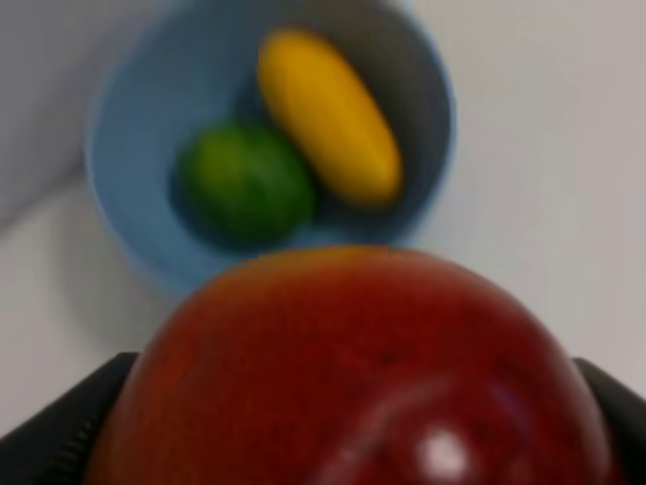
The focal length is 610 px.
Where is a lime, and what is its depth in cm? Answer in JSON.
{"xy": [245, 182], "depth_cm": 34.5}
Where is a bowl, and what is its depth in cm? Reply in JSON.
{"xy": [132, 216], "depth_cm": 35.2}
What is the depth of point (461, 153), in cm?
39.9
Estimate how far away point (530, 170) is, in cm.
38.8
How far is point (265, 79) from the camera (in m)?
0.364
